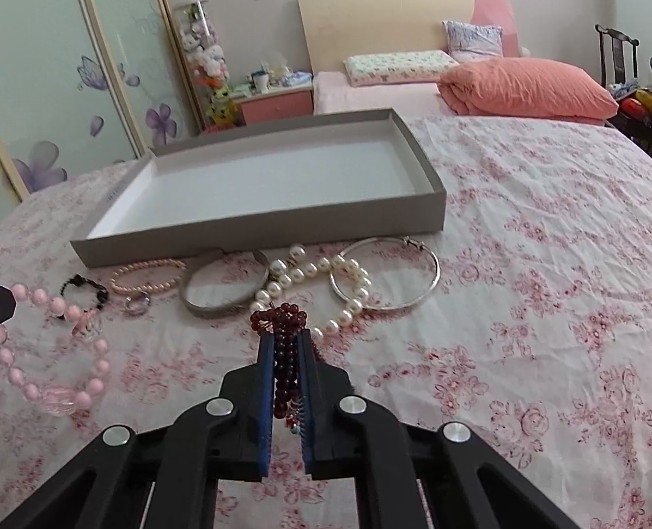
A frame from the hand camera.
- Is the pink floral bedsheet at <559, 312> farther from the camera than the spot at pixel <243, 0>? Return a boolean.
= false
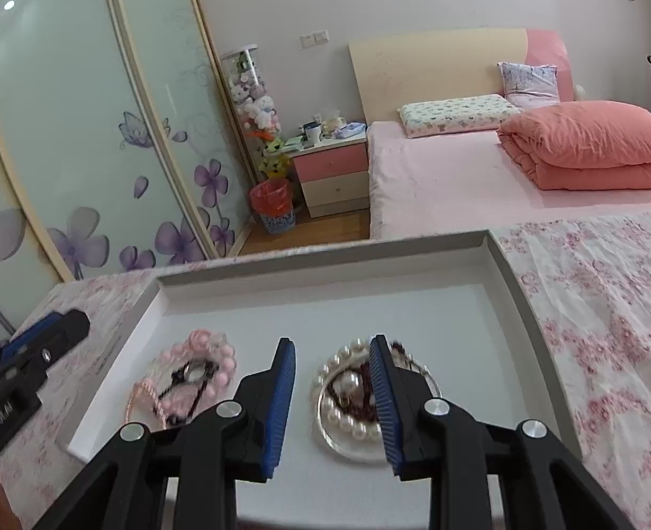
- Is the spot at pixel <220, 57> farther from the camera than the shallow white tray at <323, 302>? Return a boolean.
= true
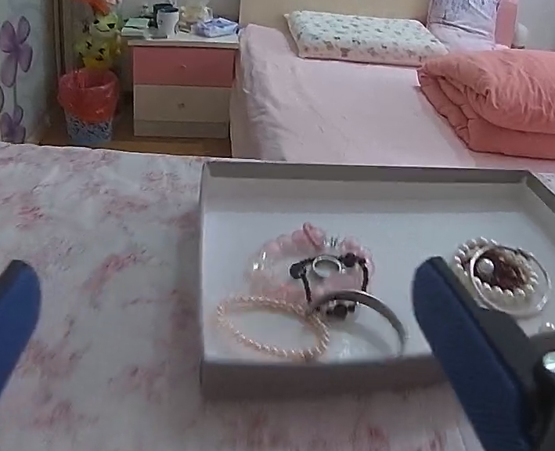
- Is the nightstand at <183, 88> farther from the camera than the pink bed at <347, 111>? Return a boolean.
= true
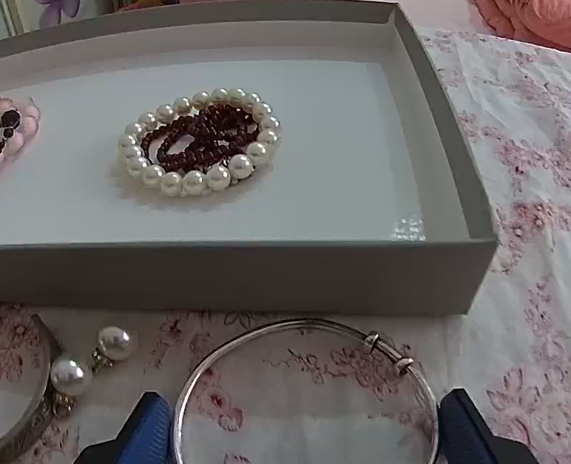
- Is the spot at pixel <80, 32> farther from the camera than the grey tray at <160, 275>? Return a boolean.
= true
